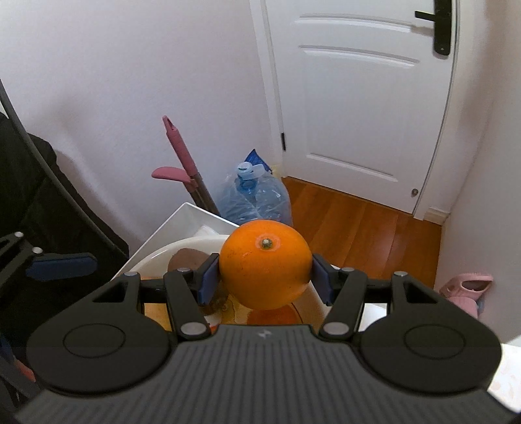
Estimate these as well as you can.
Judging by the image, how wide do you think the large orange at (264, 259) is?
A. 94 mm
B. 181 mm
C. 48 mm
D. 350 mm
C
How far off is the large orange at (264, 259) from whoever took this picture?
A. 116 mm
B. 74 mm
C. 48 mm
A
